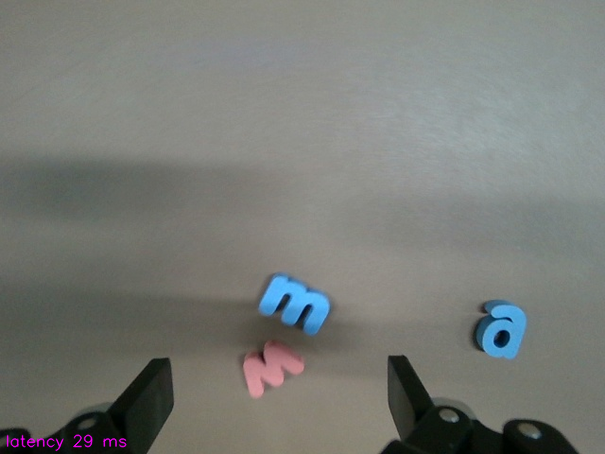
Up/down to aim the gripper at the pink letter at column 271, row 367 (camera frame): Down
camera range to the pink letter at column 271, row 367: 21.1 centimeters
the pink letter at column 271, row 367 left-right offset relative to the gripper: Left: 0.8 centimeters
